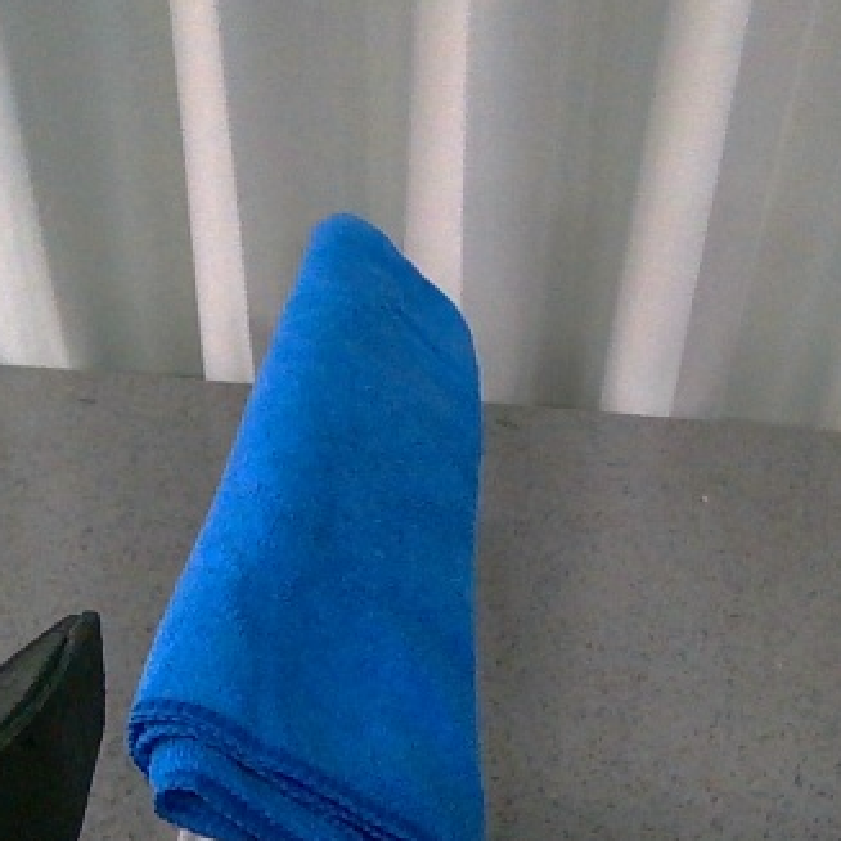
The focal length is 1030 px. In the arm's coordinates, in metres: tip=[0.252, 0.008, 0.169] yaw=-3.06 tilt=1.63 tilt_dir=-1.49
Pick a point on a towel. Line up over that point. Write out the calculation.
Towel: pixel (304, 716)
Where the gripper would land: below the picture
Offset right in the picture: about -0.036 m
Offset up in the picture: about 0.135 m
Picture right, in the arm's axes = (cos(yaw), sin(yaw)) = (cos(-3.06), sin(-3.06)) = (-0.997, -0.082)
Picture up, in the arm's axes = (-sin(yaw), cos(yaw)) = (0.082, -0.997)
Move = offset right * picture right + offset up * picture up = -0.036 * (-0.997, -0.082) + 0.135 * (0.082, -0.997) = (0.047, -0.132) m
Target = tip + move = (0.252, 0.008) + (0.047, -0.132) = (0.299, -0.124) m
Distance to move = sqrt(0.047^2 + (-0.132)^2) = 0.140 m
Lined up before the move (within 0.02 m)? 0.140 >= 0.02, so no
